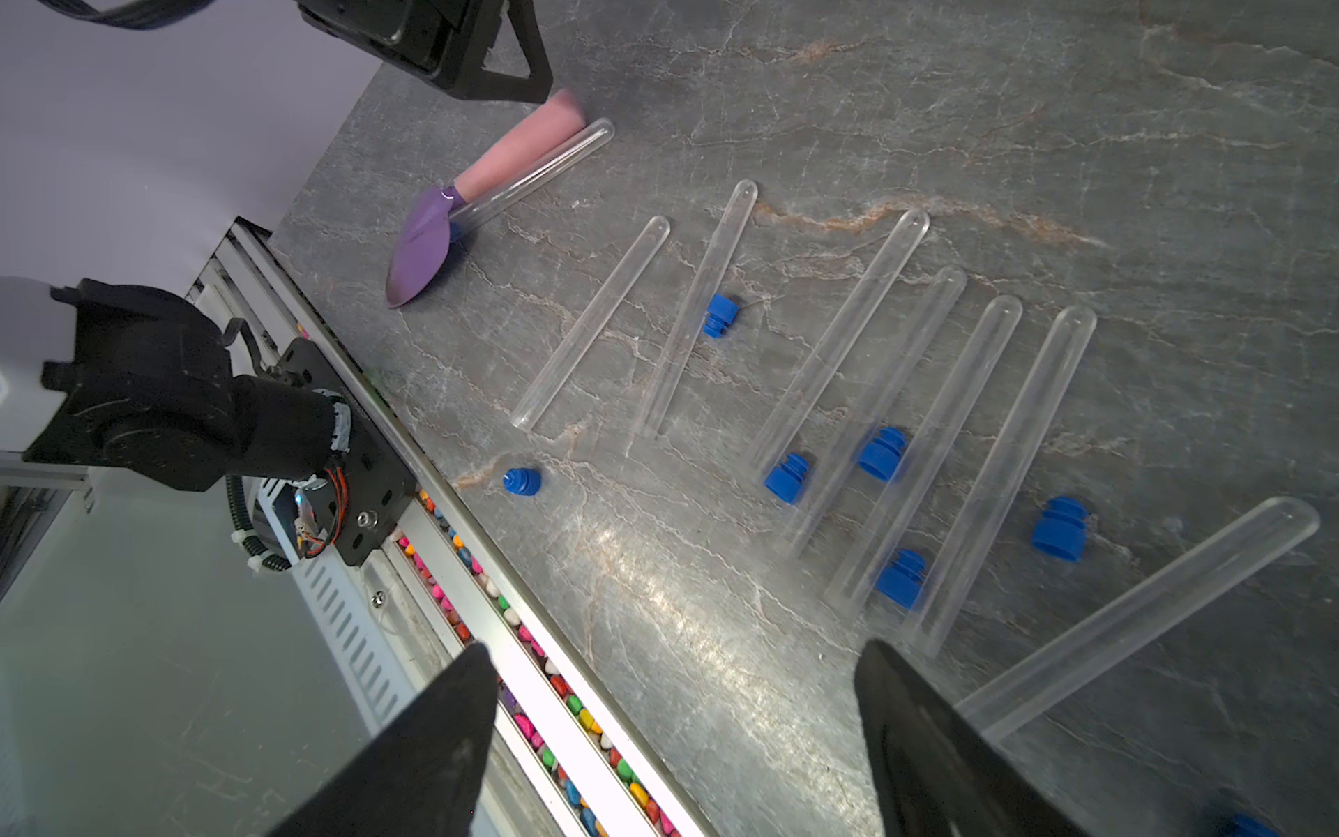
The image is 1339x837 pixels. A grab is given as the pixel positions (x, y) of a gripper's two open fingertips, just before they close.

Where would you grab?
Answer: [[859, 550], [948, 603]]

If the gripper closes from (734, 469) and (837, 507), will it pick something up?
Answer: Yes

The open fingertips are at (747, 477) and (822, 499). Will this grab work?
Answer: Yes

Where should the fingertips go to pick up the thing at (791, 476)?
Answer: [[754, 466], [817, 496]]

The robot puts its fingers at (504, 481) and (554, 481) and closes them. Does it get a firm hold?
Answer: Yes

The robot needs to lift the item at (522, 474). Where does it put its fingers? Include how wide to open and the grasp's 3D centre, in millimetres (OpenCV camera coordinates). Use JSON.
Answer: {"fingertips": [[524, 461], [530, 506]], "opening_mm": 26, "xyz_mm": [-88, 43, 284]}

